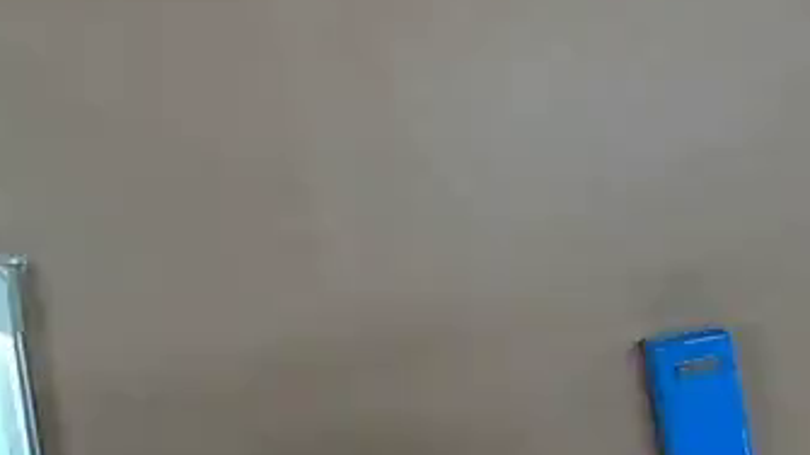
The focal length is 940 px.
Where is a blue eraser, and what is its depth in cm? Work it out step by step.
Pixel: (695, 381)
Opposite edges: (656, 426), (746, 409)
Span in the image = √((746 - 656)² + (426 - 409)²) = 92 px
True span ≈ 5.8 cm
Depth = focal length · true span / span in the image = 940 · 5.8 / 92 = 59.3 cm
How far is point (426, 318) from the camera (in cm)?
62.3
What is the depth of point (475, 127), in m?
0.627
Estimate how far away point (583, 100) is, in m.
0.628
